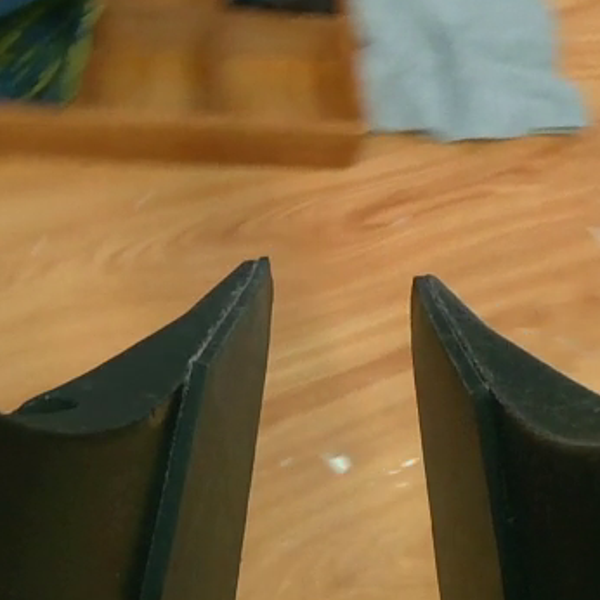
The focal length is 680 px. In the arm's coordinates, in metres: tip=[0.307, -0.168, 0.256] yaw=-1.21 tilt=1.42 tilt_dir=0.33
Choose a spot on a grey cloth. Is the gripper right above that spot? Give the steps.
Grey cloth: pixel (455, 30)
Going straight down, the gripper lands at: (224, 469)
Error right in the image ≈ 0.133 m
Error up in the image ≈ 0.315 m
Image right, in the arm's axes = (cos(yaw), sin(yaw)) = (cos(-1.21), sin(-1.21)) = (0.353, -0.936)
Image up, in the arm's axes = (-sin(yaw), cos(yaw)) = (0.936, 0.353)
Move = error right · image right + error up · image up = 0.133 · (0.353, -0.936) + 0.315 · (0.936, 0.353) = (0.342, -0.013) m
Target = tip + move = (0.307, -0.168) + (0.342, -0.013) = (0.649, -0.181) m
Distance to move = √(0.342² + (-0.013)²) = 0.342 m
Lined up (within 0.02 m)? 0.342 ≥ 0.02, so no
